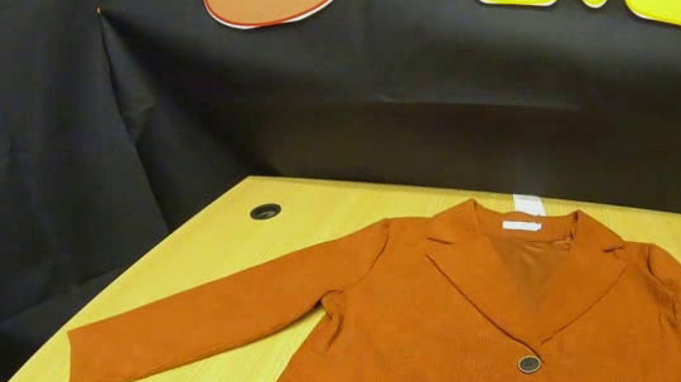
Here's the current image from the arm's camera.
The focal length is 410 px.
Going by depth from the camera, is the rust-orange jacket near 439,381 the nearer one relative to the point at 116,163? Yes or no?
yes
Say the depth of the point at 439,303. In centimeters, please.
The camera is 40.1 centimeters from the point at 439,303.
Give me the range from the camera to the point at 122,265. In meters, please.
The depth is 0.836 meters.
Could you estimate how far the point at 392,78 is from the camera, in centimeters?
56.5 centimeters from the camera.
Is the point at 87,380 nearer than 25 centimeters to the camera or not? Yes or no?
no
